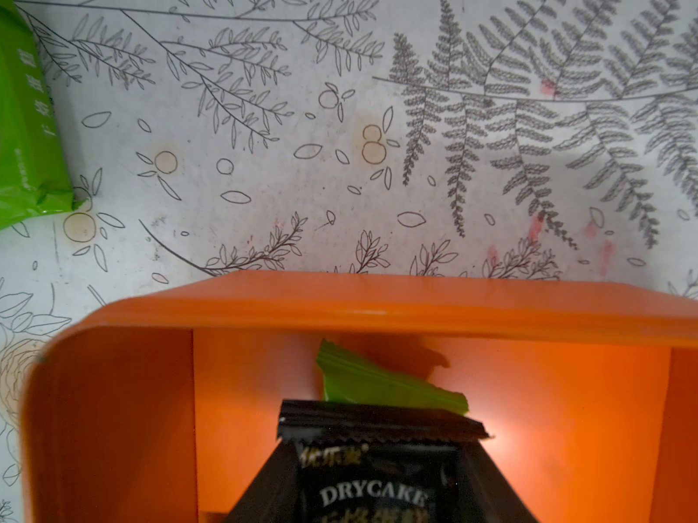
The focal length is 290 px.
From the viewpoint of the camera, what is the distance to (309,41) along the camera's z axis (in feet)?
0.356

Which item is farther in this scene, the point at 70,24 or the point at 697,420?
the point at 70,24

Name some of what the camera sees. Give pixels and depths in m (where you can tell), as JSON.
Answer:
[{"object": "black packet", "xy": [378, 476], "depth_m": 0.067}, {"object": "box", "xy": [401, 311]}]

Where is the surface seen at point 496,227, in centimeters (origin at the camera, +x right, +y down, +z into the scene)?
(5.7, -1.2, 10.8)

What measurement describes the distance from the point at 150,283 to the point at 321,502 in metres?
0.101

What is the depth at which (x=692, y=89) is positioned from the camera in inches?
3.78

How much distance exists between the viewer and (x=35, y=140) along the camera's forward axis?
0.362ft

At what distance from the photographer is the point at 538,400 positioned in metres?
0.109

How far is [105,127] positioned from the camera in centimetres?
11.9

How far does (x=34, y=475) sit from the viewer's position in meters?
0.065

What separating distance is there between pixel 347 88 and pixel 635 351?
144 mm

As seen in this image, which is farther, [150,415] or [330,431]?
[150,415]

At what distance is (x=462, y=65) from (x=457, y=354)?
101 mm

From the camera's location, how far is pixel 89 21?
0.381 feet

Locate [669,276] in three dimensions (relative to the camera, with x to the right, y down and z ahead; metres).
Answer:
(0.123, 0.005, 0.103)

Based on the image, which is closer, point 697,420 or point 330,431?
point 330,431

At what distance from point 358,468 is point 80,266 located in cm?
12.9

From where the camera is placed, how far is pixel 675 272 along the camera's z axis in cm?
10.3
